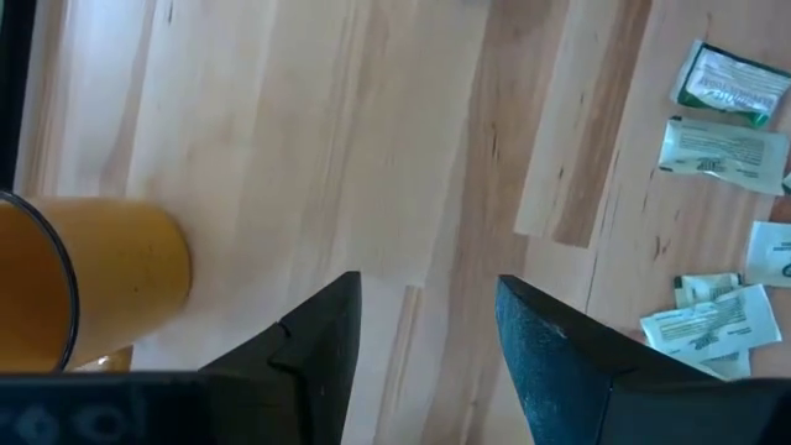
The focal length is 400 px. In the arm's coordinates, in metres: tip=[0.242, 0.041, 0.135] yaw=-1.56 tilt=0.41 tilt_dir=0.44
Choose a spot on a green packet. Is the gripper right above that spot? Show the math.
Green packet: at (729, 84)
Going straight down, the gripper lands at: (456, 261)
Gap right in the picture ≈ 0.150 m
Gap up in the picture ≈ 0.099 m
Picture right, in the arm's axes = (cos(yaw), sin(yaw)) = (cos(-1.56), sin(-1.56)) = (0.011, -1.000)
Picture up, in the arm's axes = (-sin(yaw), cos(yaw)) = (1.000, 0.011)
Move = gap right × picture right + gap up × picture up = 0.150 × (0.011, -1.000) + 0.099 × (1.000, 0.011) = (0.101, -0.149) m
New position = tip + move = (0.242, 0.041) + (0.101, -0.149) = (0.343, -0.108) m
Length of the move = √(0.101² + (-0.149)²) = 0.180 m
Lined up (within 0.02 m)? 0.180 ≥ 0.02, so no
